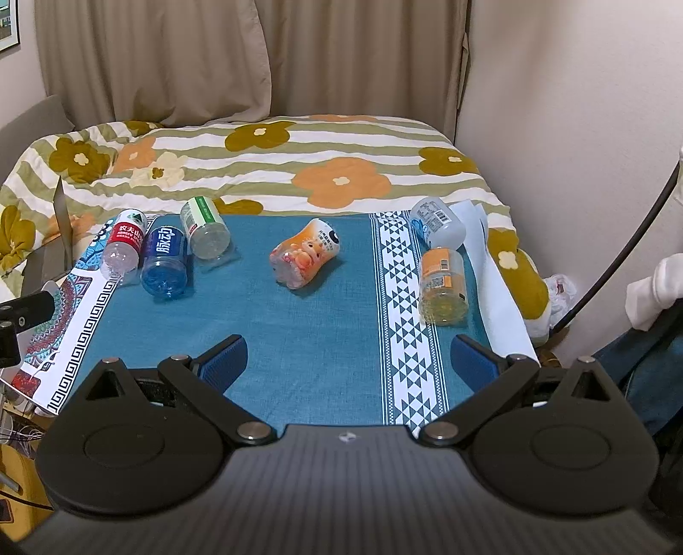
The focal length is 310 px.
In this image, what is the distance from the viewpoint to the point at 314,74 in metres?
1.303

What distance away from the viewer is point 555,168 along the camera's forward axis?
0.761 metres

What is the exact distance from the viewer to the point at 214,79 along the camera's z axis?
121.0 cm

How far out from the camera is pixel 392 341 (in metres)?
0.358

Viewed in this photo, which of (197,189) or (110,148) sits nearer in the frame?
(197,189)

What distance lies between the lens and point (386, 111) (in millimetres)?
1450

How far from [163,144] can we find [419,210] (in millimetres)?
1169

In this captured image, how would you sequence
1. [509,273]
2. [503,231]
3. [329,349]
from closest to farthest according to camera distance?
[329,349], [509,273], [503,231]

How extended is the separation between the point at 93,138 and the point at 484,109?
5.874 ft

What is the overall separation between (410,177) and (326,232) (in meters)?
0.642

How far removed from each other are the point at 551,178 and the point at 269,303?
0.865 metres

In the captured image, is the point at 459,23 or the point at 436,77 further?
the point at 436,77

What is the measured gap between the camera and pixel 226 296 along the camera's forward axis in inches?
15.61

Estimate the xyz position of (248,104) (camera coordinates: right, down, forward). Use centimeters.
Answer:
(-45.1, -73.0, 129.7)

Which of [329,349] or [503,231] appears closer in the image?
[329,349]

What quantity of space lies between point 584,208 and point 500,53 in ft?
2.280

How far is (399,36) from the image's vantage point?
1173 millimetres

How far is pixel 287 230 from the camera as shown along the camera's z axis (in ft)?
1.610

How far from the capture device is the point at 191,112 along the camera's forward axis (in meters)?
1.335

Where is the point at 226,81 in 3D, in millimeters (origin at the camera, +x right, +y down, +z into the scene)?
(-546, -829, 1221)

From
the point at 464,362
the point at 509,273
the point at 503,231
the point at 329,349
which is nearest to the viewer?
the point at 464,362

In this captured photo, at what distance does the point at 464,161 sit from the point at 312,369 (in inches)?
37.45

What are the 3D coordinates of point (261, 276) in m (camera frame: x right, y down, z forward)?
(-0.114, 0.019, 0.423)
